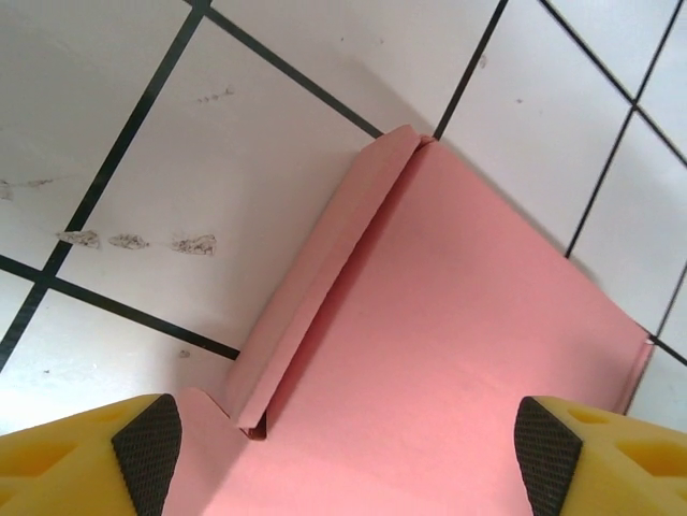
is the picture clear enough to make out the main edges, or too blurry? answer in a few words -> clear enough, a bit soft
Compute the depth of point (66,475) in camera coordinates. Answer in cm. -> 6.1cm
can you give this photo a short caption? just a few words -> folded pink card on white tiles
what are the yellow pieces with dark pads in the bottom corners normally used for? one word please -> gripping
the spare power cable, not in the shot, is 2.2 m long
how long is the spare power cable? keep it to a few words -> 2.2 m
